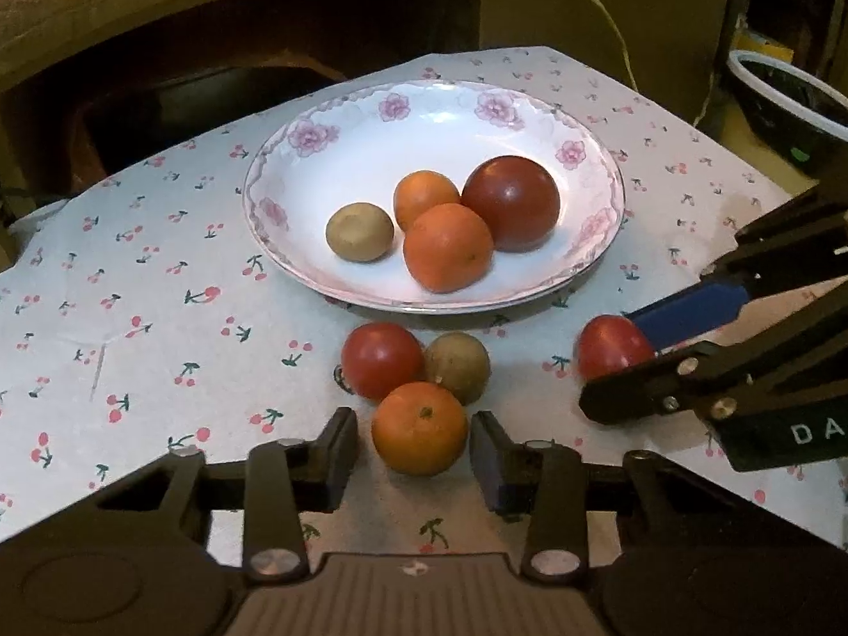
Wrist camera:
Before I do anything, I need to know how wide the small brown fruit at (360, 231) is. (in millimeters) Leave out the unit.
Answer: 29
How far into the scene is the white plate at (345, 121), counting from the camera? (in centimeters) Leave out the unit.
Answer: 26.1
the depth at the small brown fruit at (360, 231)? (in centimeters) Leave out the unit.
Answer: 19.4
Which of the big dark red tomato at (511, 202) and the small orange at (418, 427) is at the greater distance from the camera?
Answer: big dark red tomato
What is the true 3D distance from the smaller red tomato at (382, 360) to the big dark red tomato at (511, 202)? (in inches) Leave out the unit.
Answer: 3.3
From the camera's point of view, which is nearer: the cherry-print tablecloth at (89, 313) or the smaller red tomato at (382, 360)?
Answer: smaller red tomato
